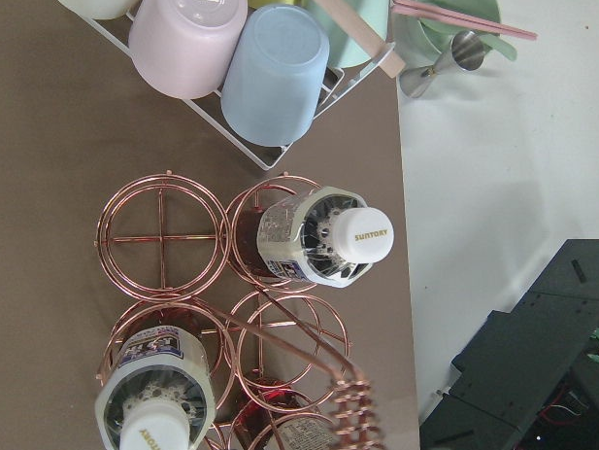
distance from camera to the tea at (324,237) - 26.3 cm
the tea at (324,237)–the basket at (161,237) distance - 20.0 cm
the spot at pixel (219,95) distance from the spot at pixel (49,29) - 15.2 cm
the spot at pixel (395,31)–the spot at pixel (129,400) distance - 55.0 cm
